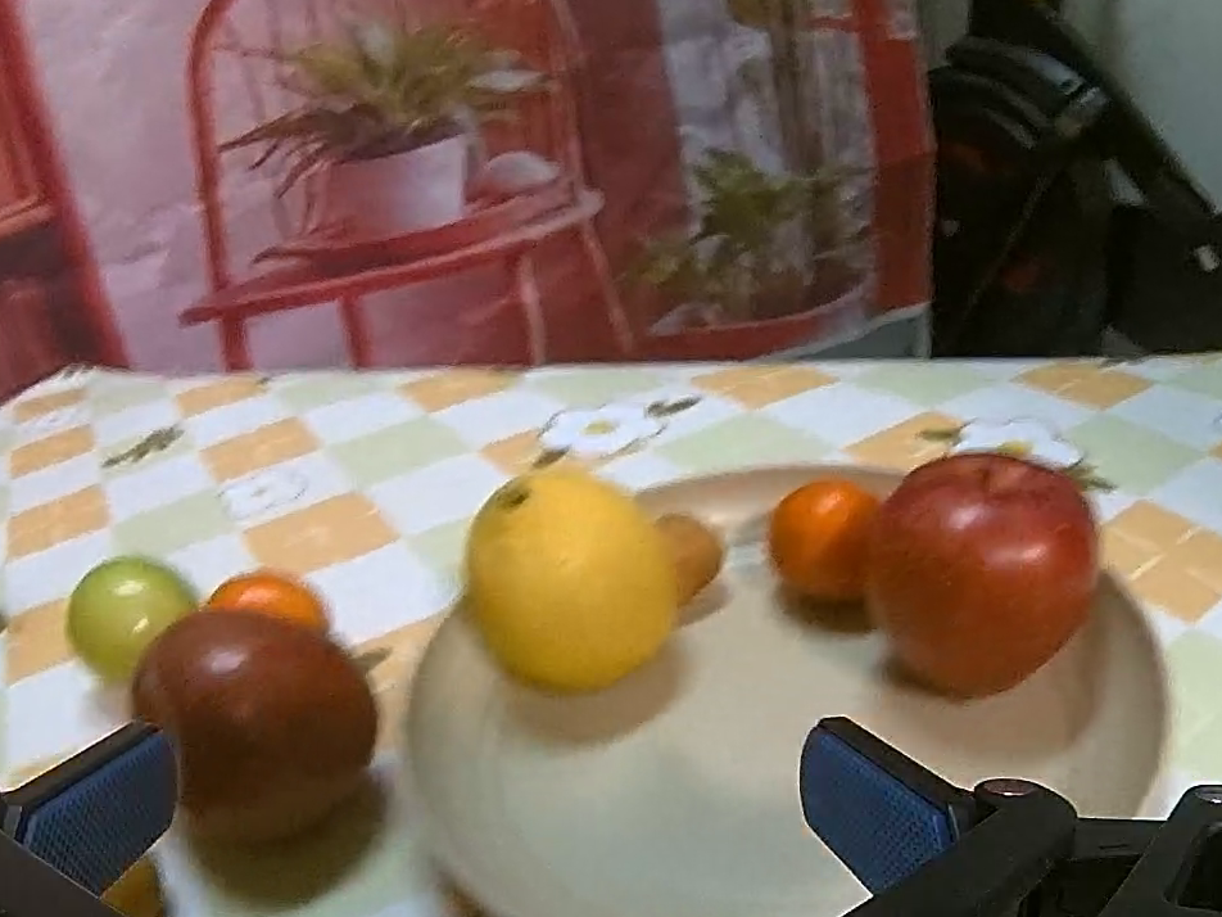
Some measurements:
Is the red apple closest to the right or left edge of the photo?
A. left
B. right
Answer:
B
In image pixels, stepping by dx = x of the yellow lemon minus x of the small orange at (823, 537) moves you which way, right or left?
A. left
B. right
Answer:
A
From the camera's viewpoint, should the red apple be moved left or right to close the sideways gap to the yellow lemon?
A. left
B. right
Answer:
A
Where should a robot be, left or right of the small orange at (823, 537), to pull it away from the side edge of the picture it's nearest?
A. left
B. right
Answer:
A
